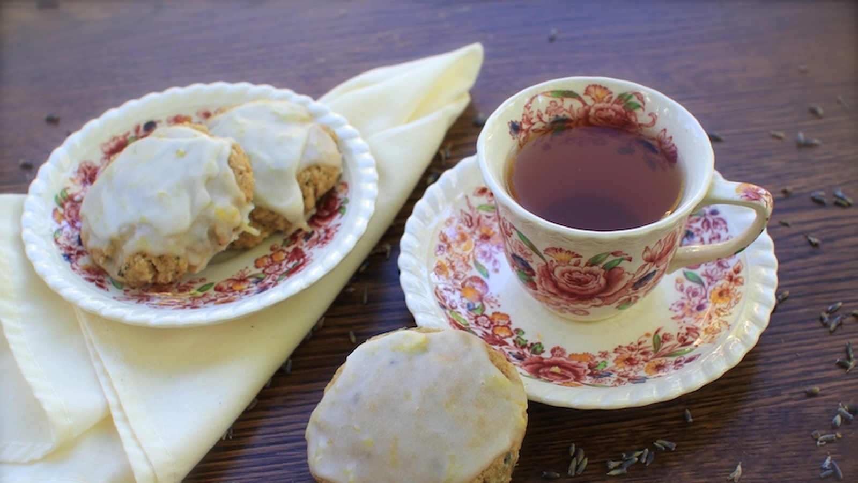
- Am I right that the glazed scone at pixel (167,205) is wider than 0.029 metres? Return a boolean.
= true
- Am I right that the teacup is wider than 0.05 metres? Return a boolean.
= true
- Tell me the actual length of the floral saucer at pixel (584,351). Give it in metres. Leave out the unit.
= 0.139
